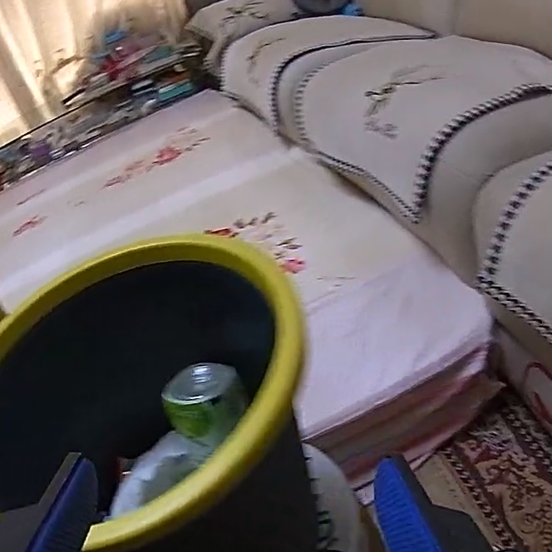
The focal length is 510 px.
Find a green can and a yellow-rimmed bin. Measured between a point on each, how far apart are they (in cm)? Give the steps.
Green can: pixel (204, 396), depth ≈ 37.0 cm
Yellow-rimmed bin: pixel (74, 371), depth ≈ 38.9 cm
Offset in the image plane ≈ 10.5 cm
Depth offset = 38.9 - 37.0 = 1.9 cm
Distance = √(offset in the image plane² + depth offset²) = √(10.5² + 1.9²) = 10.7 cm
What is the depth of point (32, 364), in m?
0.362
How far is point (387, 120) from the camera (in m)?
0.891
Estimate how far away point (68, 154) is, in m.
2.284
